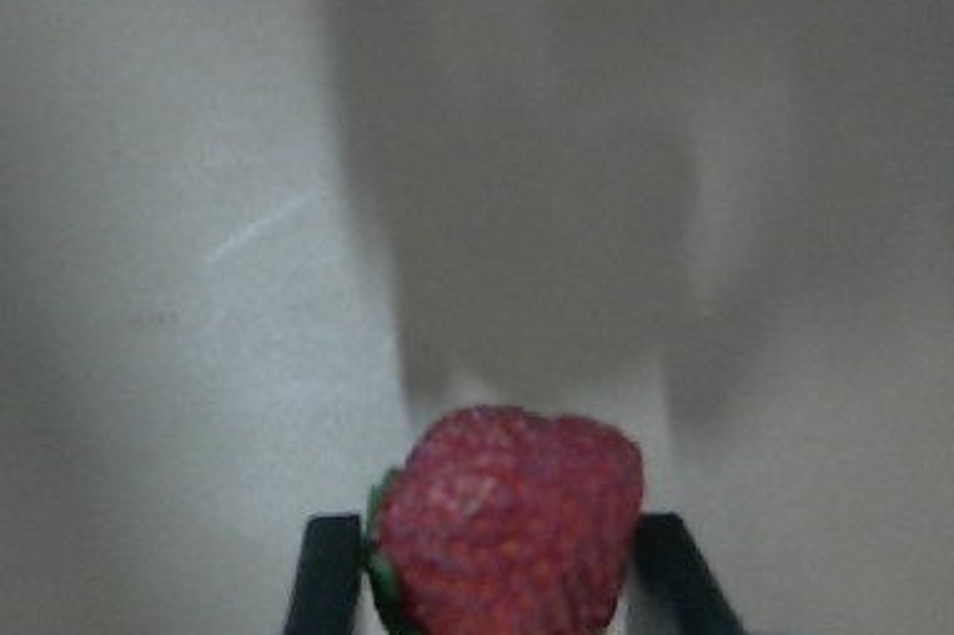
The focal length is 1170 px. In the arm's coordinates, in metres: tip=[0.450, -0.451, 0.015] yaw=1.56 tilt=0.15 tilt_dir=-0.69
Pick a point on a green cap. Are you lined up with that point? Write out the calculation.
Green cap: at (407, 628)
Going straight down, the gripper lands at: (494, 587)
Gap right in the picture ≈ -0.010 m
Gap up in the picture ≈ 0.004 m
Picture right, in the arm's axes = (cos(yaw), sin(yaw)) = (cos(1.56), sin(1.56)) = (0.011, 1.000)
Picture up, in the arm's axes = (-sin(yaw), cos(yaw)) = (-1.000, 0.011)
Move = gap right × picture right + gap up × picture up = -0.010 × (0.011, 1.000) + 0.004 × (-1.000, 0.011) = (-0.004, -0.010) m
New position = tip + move = (0.450, -0.451) + (-0.004, -0.010) = (0.446, -0.461) m
Distance to move = √((-0.004)² + (-0.010)²) = 0.011 m
Lined up (within 0.02 m)? 0.011 < 0.02, so yes
